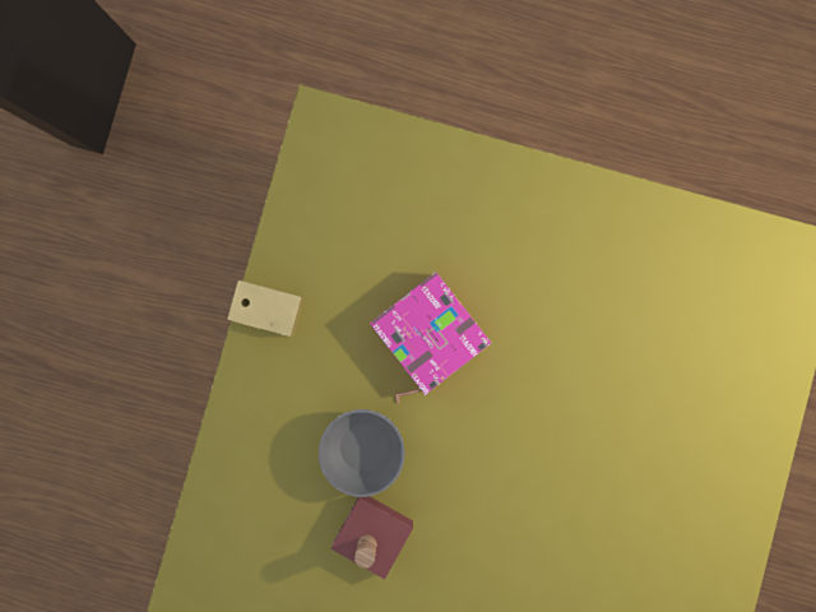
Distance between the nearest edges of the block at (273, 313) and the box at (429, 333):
115 mm
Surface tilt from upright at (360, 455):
90 deg
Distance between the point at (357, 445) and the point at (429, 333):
214 mm
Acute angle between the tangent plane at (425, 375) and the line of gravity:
90 deg
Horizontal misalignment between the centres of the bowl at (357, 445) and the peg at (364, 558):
141 mm
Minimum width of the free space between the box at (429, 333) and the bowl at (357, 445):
65 mm
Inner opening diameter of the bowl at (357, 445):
124 mm
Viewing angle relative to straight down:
2 deg
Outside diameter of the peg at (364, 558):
29 mm
